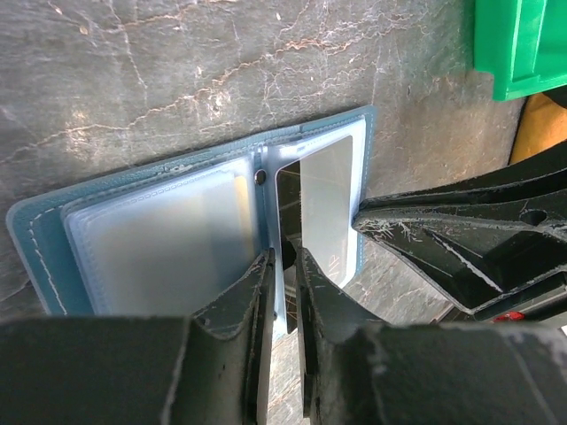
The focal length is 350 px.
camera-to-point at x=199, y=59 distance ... 0.108m
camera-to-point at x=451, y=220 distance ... 0.164m
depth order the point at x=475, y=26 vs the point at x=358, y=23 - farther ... the point at x=475, y=26
